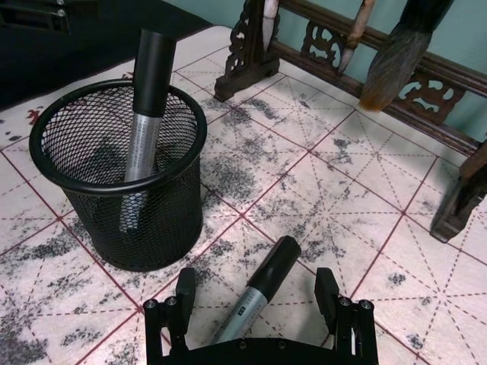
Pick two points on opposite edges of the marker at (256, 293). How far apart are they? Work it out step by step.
Physical size ≈ 1.7 cm
Edges: (246, 287), (268, 301)
Size in the image = sqrt((268 - 246)^2 + (301 - 287)^2) = 26 px
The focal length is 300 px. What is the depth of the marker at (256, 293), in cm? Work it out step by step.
Depth = focal length * physical size / size in the image = 300 * 1.7 / 26 = 19.6 cm
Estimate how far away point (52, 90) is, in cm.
32.0
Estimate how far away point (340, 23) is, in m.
0.25
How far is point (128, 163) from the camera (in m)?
0.18
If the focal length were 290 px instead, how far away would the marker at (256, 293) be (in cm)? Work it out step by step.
Depth = focal length * physical size / size in the image = 290 * 1.7 / 26 = 19.0 cm
